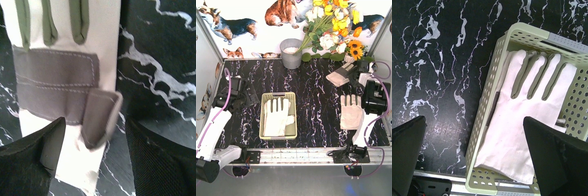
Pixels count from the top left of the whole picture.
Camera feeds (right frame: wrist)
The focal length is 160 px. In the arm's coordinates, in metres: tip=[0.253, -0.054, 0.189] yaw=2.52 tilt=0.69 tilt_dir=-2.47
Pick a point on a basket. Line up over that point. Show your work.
Basket: pixel (484, 118)
Where the gripper would land: (455, 89)
Error right in the picture ≈ 0.037 m
Error up in the picture ≈ -0.034 m
Picture right, in the arm's axes = (cos(yaw), sin(yaw)) = (cos(2.52), sin(2.52)) = (-0.813, 0.582)
Picture up, in the arm's axes = (-sin(yaw), cos(yaw)) = (-0.582, -0.813)
Move = error right × picture right + error up × picture up = 0.037 × (-0.813, 0.582) + (-0.034) × (-0.582, -0.813) = (-0.010, 0.049) m
Target = tip + move = (0.253, -0.054) + (-0.010, 0.049) = (0.243, -0.005) m
Length of the move = √((-0.010)² + 0.049²) = 0.050 m
Lined up before the move (within 0.02 m)? 0.050 ≥ 0.02, so no
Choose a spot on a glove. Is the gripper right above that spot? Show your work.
Glove: pixel (527, 106)
Where the gripper would land: (455, 89)
Error right in the picture ≈ 0.137 m
Error up in the picture ≈ -0.030 m
Picture right, in the arm's axes = (cos(yaw), sin(yaw)) = (cos(2.52), sin(2.52)) = (-0.813, 0.582)
Picture up, in the arm's axes = (-sin(yaw), cos(yaw)) = (-0.582, -0.813)
Move = error right × picture right + error up × picture up = 0.137 × (-0.813, 0.582) + (-0.030) × (-0.582, -0.813) = (-0.094, 0.104) m
Target = tip + move = (0.253, -0.054) + (-0.094, 0.104) = (0.159, 0.050) m
Length of the move = √((-0.094)² + 0.104²) = 0.140 m
Lined up (within 0.02 m)? 0.140 ≥ 0.02, so no
